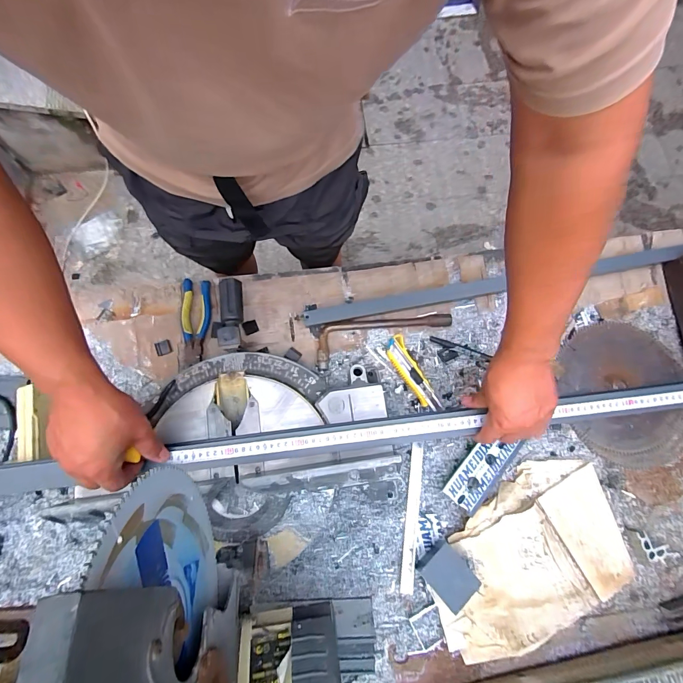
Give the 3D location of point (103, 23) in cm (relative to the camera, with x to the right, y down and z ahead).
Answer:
(-14.6, -19.6, 22.0)

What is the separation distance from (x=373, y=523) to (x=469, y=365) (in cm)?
32.1

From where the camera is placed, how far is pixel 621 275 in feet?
2.305

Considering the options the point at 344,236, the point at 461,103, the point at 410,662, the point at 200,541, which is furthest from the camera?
the point at 461,103

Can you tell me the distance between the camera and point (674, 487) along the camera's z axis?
2.089ft

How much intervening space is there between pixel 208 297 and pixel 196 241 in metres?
0.131

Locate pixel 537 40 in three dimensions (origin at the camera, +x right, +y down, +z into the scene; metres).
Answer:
(0.123, -0.189, 0.226)

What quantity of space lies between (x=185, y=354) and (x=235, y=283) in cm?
15.4

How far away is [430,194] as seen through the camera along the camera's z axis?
1.536m

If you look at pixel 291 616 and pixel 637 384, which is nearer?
pixel 291 616

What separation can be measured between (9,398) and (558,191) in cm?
84.3

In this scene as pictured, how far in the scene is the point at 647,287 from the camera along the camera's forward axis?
0.700 metres

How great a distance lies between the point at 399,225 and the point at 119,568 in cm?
142.2

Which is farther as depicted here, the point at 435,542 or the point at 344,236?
the point at 344,236

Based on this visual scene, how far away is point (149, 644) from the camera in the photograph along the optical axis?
0.227 m

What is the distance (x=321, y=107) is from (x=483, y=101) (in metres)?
1.803

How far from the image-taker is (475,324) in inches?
26.96

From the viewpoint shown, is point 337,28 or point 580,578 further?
point 580,578

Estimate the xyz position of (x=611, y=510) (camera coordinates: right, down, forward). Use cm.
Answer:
(47.0, 29.5, 62.5)

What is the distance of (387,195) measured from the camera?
1.475 meters

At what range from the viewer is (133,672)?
209 millimetres

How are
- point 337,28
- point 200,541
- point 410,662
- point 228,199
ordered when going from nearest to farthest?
point 337,28
point 200,541
point 228,199
point 410,662

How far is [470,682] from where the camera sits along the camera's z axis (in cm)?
53.9
